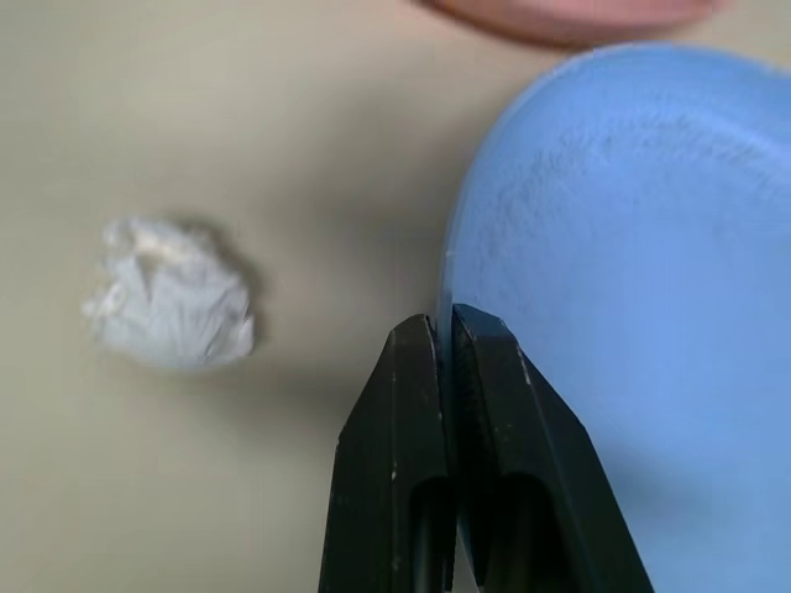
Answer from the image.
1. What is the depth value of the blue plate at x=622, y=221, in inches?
I'd say 5.6 in.
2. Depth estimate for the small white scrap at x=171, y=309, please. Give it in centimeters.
About 12.2 cm from the camera.
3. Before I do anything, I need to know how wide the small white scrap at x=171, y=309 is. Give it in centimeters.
It's about 3.7 cm across.
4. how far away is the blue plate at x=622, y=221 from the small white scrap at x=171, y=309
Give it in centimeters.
That's roughly 12.7 cm.
